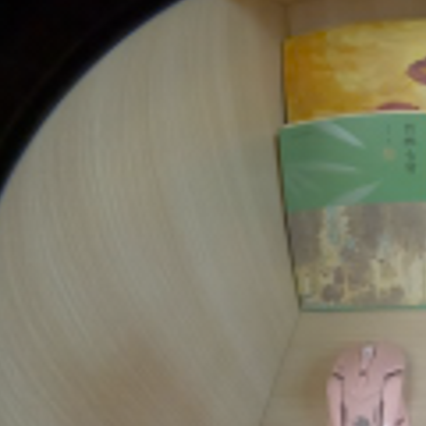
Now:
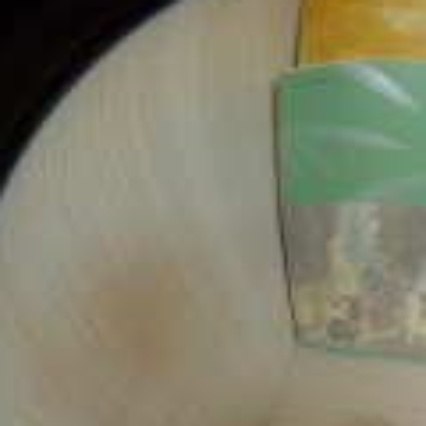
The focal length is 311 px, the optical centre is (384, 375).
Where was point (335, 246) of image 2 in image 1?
[322, 236]
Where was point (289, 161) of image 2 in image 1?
[289, 185]
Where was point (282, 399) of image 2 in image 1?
[292, 343]
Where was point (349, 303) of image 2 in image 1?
[334, 273]
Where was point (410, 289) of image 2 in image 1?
[372, 257]
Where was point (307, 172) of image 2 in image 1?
[301, 191]
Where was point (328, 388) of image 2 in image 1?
[324, 332]
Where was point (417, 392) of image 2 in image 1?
[386, 326]
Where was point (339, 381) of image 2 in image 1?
[331, 327]
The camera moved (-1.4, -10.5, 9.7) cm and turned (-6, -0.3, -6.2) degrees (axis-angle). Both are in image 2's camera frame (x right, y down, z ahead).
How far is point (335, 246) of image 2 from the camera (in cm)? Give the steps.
Same point in image 1: (322, 236)
Lens distortion: too large to triangulate
Estimated depth ≈ 20.7 cm
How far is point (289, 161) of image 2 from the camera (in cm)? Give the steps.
Same point in image 1: (289, 185)
Lens distortion: too large to triangulate
Estimated depth ≈ 16.8 cm
